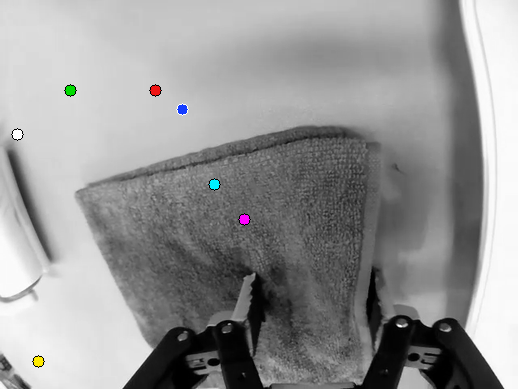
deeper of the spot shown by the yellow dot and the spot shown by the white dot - The spot shown by the yellow dot.
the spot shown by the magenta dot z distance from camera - 0.133 m.
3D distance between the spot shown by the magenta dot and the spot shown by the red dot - 0.076 m.
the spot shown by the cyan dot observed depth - 0.132 m.
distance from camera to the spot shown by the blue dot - 0.131 m.
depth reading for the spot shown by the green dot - 0.141 m.
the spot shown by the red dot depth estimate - 0.131 m.
